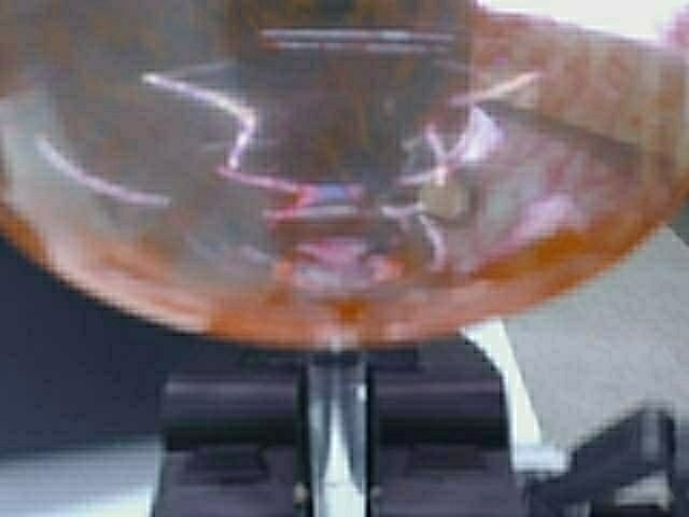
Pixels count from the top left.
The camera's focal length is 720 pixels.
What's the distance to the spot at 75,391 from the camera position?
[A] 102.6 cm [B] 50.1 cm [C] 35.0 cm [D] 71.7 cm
[C]
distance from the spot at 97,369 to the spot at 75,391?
1.5 cm
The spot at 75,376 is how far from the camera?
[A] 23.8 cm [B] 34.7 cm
[B]
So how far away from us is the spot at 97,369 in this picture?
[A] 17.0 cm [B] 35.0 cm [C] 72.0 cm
[B]
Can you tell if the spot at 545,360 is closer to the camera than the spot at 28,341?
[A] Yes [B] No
[B]
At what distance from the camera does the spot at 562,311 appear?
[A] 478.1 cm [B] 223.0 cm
[B]
